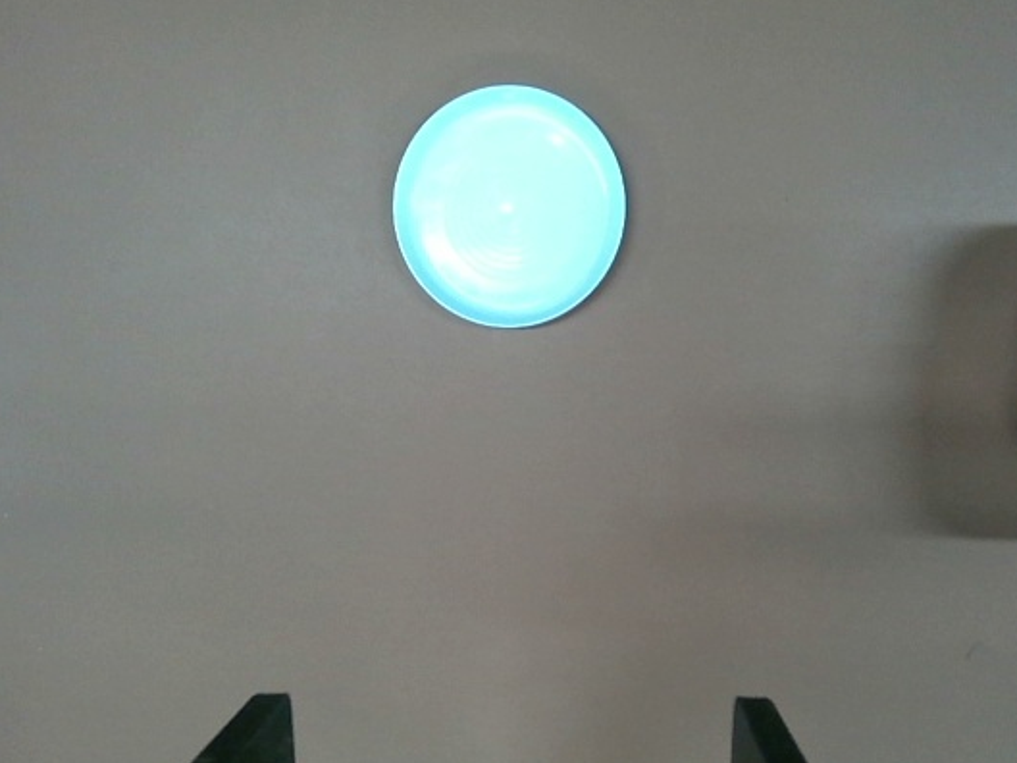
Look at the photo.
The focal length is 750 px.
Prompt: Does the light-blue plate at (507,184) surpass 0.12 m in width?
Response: yes

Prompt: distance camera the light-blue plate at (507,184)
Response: Around 59.7 cm.

